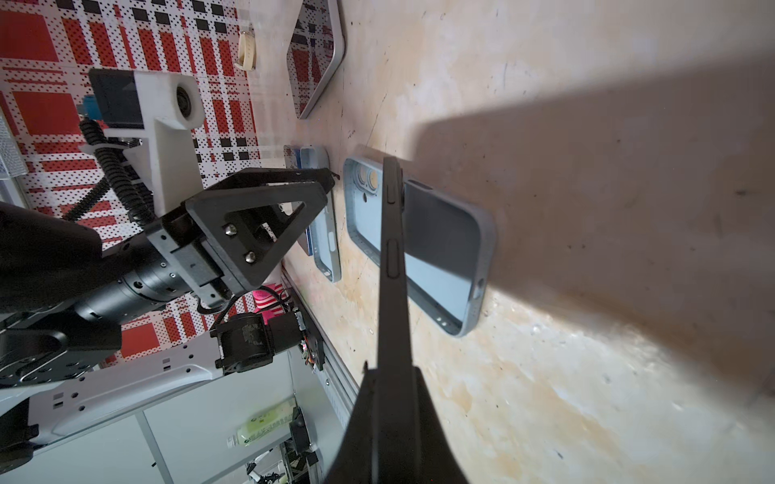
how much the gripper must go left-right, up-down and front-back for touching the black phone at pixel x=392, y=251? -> right: 0.0 in / up: 1.7 in / forward: 0.7 in
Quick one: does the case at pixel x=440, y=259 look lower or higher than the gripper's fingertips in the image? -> higher
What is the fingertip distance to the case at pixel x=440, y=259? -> roughly 3.1 in
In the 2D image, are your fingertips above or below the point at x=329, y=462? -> above
